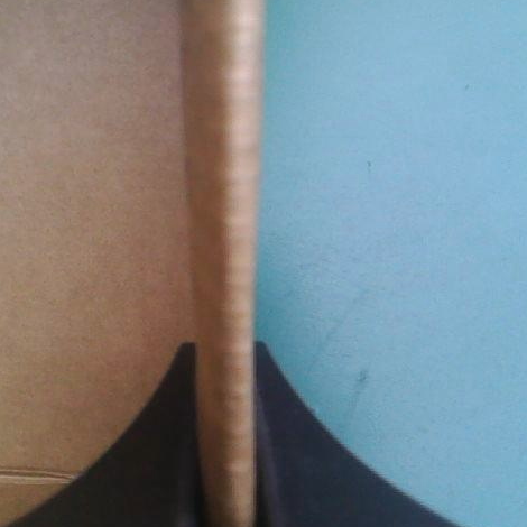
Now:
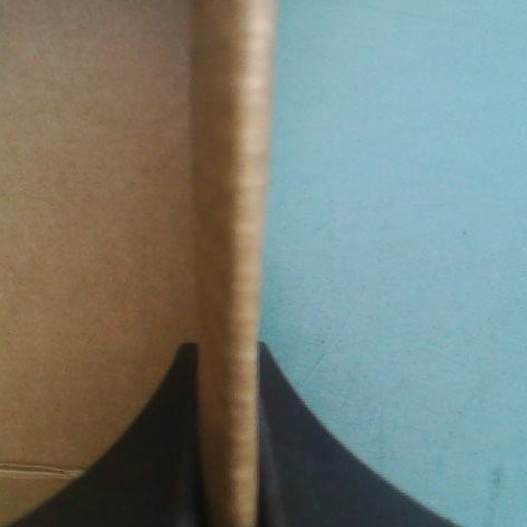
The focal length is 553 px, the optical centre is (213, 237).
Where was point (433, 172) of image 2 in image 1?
[345, 103]
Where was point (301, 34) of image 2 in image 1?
out of view
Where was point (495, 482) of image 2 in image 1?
[359, 378]
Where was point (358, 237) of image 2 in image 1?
[268, 159]
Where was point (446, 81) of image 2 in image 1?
[371, 18]
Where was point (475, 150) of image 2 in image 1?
[388, 84]
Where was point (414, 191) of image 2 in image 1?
[325, 119]
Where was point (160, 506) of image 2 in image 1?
on the gripper
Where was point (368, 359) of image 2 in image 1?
[262, 267]
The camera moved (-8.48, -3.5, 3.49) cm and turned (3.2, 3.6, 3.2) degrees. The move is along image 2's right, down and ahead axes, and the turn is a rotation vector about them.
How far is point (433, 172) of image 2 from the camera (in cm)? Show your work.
In image 1: (345, 103)
Lens distortion: small
Corrected for the turn = (345, 103) rotated by (-3.2, -3.6, -3.2) degrees = (301, 131)
Parallax in x = 301 - 433 = -132 px
Pixels from centre = 301 - 213 = 88 px
Depth = (focal length × move right - pixels from centre × move ahead) / parallax = (553 × (-8.48) - 88 × 3.49) / (-132) = (-4689.44 - 307.12) / (-132) = -4996.56 / (-132) = 37.9 cm
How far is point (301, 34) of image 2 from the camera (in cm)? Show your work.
In image 1: out of view, so can't triangulate
Depth ≈ 42.7 cm
